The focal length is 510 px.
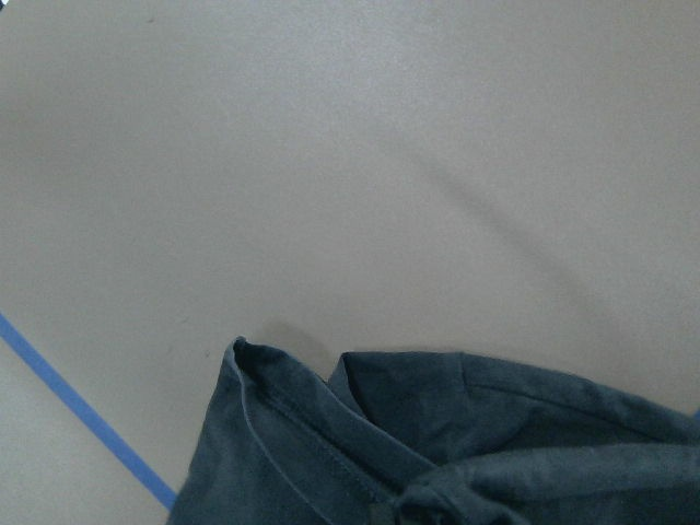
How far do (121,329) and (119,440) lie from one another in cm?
5.9

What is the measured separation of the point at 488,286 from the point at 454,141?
69mm

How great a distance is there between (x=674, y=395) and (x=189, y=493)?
236mm

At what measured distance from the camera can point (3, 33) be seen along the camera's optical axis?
281 mm

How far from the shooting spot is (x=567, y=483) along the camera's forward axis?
215mm

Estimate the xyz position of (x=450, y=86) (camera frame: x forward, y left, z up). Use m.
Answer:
(0.235, -0.046, 0.081)

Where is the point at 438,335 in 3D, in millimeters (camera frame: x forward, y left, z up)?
(237, -41, -35)

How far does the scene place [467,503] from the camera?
21.1cm

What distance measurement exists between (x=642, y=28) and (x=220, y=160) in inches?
7.96

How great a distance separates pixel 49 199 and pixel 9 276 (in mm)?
50

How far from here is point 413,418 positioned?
0.236 m

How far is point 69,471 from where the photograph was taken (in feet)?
0.905

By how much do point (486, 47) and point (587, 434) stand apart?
7.09 inches

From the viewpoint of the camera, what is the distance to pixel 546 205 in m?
0.227

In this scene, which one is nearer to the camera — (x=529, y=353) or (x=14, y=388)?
(x=529, y=353)

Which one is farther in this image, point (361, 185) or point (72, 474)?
point (72, 474)

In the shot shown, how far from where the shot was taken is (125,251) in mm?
266

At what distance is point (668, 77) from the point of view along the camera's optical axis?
0.710 feet

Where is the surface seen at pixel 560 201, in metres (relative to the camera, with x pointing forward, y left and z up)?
(0.226, -0.093, 0.026)

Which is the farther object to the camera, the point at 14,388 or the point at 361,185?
the point at 14,388

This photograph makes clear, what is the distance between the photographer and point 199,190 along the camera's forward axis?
258 mm
